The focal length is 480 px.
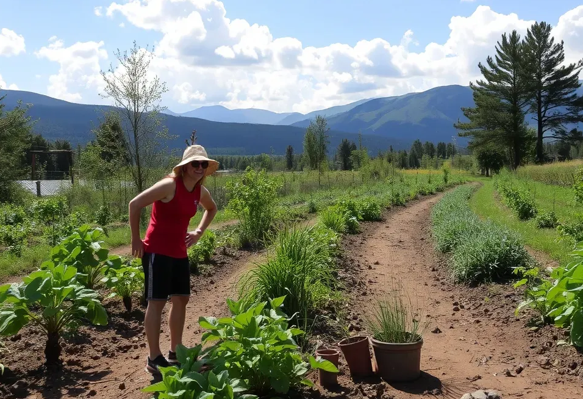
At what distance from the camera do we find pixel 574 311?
4.17 metres

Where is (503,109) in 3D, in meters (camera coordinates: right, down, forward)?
(20.06, -8.51, 44.31)

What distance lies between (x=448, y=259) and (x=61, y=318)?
674 centimetres

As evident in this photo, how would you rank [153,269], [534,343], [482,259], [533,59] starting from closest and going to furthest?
[153,269]
[534,343]
[482,259]
[533,59]

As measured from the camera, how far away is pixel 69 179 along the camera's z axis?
2133 cm

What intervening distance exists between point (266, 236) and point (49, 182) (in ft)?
90.9

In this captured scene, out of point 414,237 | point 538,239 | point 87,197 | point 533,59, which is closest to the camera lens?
point 538,239

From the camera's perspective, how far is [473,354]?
4623 mm

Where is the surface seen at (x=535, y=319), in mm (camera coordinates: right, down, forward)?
(2593, 1280, 5065)

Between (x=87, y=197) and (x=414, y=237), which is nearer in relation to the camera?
(x=414, y=237)

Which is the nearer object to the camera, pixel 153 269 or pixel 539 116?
pixel 153 269

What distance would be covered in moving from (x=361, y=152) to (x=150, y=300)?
29056mm

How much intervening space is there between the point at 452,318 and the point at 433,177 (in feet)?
115

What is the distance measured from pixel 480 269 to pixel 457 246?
1.58 metres

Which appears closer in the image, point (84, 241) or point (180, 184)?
point (180, 184)

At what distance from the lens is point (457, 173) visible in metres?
56.7

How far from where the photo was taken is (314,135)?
34.0 m

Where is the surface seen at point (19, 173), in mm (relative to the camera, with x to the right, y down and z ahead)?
(-12431, -1197, 22111)

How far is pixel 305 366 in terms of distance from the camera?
10.5 ft

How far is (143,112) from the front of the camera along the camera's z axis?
14834 millimetres

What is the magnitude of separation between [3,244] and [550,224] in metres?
13.6

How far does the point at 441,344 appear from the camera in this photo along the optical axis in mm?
4977

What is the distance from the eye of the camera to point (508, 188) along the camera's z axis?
22613 mm
